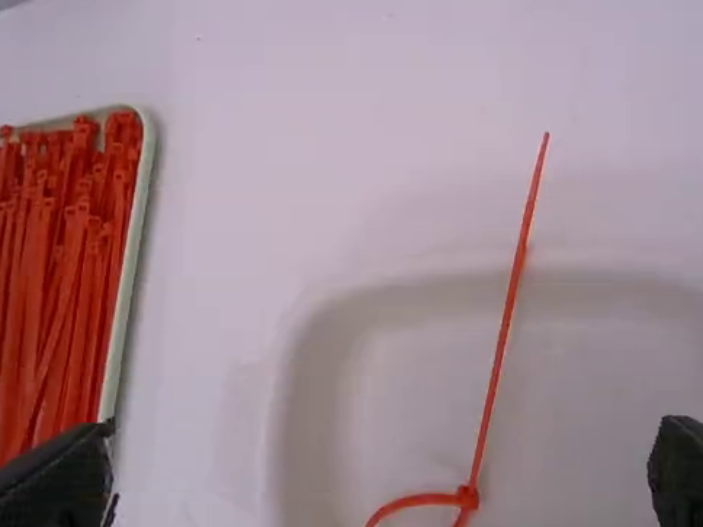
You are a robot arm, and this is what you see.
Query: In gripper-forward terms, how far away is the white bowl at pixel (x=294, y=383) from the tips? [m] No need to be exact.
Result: 0.12 m
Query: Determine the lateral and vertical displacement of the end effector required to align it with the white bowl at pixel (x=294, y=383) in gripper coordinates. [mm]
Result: 38 mm to the left, then 87 mm down
